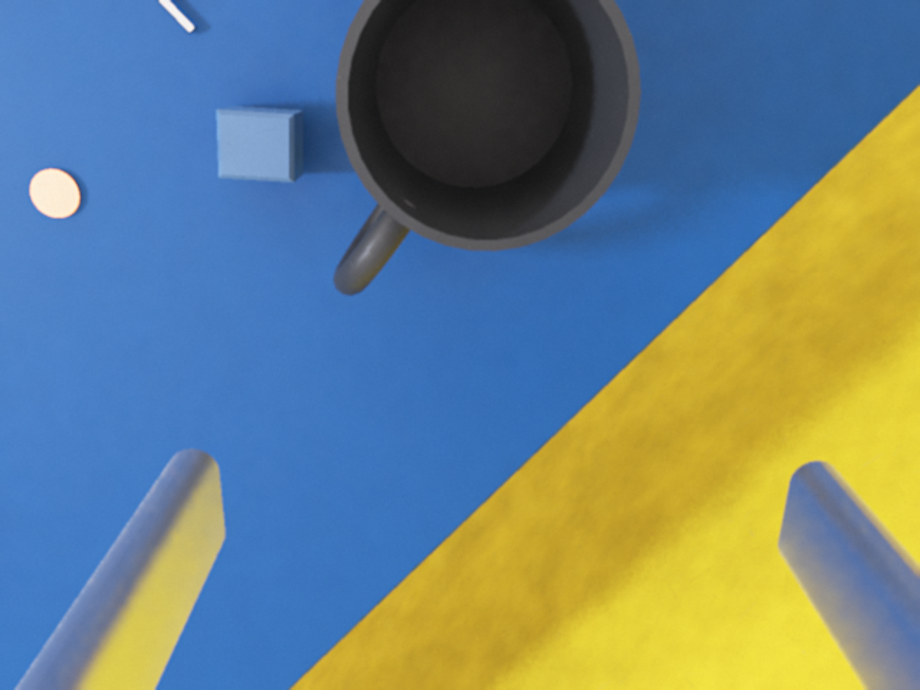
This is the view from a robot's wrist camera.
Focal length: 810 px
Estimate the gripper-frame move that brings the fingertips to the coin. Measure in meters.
0.159 metres to the left, 0.024 metres up, 0.178 metres forward
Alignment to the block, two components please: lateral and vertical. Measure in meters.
0.076 metres to the left, 0.045 metres up
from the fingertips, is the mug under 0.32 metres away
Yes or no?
Yes
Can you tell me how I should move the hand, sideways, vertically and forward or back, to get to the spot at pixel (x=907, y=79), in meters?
0.158 metres to the right, 0.064 metres up, 0.188 metres forward
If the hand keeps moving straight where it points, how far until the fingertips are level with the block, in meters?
0.158 metres
